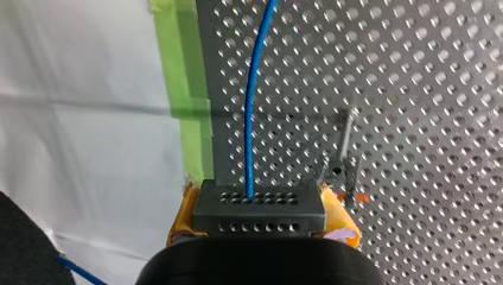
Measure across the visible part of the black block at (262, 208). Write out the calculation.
True size ≈ 4.0 cm
Edge pixels: (195, 208), (323, 208)
Size in the image = 323 - 195 = 128 px
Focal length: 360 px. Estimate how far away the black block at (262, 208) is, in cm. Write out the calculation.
Depth = focal length × true size / size in the image = 360 × 4.0 / 128 = 11.2 cm
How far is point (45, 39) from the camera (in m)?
0.440
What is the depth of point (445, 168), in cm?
35.6
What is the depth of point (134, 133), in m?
0.456
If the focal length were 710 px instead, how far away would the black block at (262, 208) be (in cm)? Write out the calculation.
Depth = focal length × true size / size in the image = 710 × 4.0 / 128 = 22.2 cm
